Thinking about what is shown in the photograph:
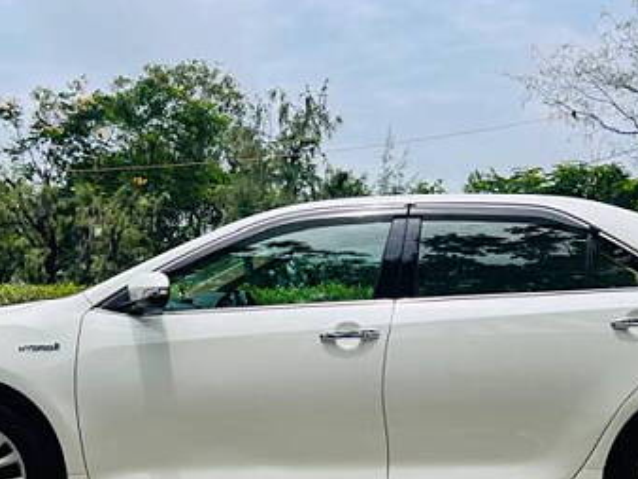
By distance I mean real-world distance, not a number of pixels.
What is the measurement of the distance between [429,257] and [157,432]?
1.38 m

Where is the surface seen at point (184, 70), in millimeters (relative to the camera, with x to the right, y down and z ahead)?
(-6781, -8469, 52666)

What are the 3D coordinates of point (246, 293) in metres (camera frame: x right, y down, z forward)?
(-0.32, 0.24, 4.46)

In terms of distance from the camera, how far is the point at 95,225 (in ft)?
122

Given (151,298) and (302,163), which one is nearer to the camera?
(151,298)

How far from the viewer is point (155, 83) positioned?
4897cm

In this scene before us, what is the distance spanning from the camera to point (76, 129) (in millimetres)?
42994

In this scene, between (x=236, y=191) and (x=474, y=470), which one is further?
(x=236, y=191)

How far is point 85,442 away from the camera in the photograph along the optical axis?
4298mm

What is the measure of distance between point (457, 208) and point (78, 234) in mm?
34429

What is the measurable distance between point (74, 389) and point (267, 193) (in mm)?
30221

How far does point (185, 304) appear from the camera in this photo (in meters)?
4.43

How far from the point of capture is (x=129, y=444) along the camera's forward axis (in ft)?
14.1

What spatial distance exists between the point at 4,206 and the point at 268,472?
34.5 meters

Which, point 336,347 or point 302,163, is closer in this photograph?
point 336,347

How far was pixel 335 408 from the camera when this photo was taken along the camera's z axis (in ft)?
13.8

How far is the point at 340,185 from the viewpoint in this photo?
3419cm

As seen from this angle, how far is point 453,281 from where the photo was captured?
14.3 ft

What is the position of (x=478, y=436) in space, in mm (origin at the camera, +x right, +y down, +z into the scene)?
(659, 815, 4163)

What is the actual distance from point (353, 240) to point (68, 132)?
39.6m

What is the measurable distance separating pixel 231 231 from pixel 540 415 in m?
1.56
